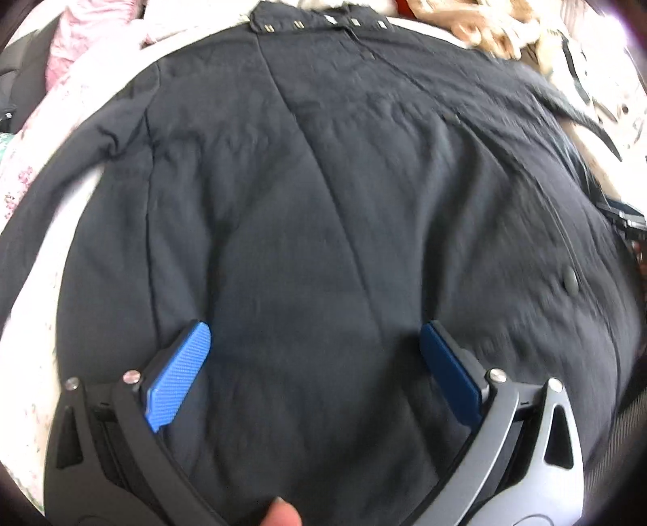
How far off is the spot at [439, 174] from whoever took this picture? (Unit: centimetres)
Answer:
14.5 centimetres
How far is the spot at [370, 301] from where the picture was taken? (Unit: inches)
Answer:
4.3 inches
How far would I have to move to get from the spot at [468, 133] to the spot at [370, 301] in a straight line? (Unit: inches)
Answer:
6.9 inches
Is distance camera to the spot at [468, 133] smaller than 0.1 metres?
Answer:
No
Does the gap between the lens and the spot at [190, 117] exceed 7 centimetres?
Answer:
Yes
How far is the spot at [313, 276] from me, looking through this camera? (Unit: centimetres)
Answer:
11.5 centimetres
